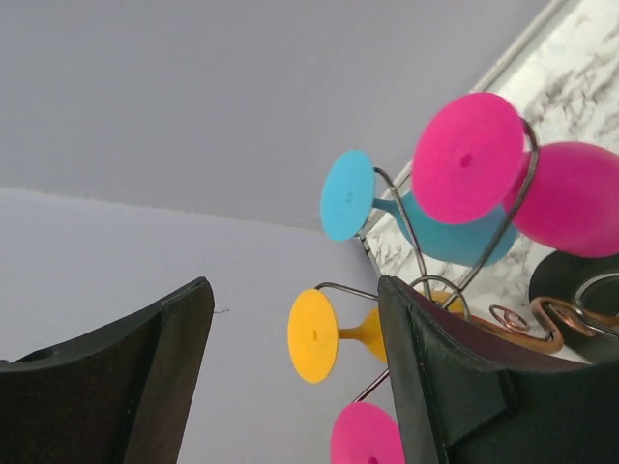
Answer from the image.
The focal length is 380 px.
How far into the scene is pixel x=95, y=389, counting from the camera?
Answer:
6.7cm, roughly.
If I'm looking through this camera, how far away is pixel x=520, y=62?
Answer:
That's 55.6cm.
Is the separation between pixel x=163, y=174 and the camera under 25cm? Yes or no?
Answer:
No
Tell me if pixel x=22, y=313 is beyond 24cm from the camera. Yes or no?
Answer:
Yes
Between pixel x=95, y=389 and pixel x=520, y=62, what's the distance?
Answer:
About 66.5cm, straight-line.
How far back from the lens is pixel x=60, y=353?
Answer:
Estimated at 7.4cm.
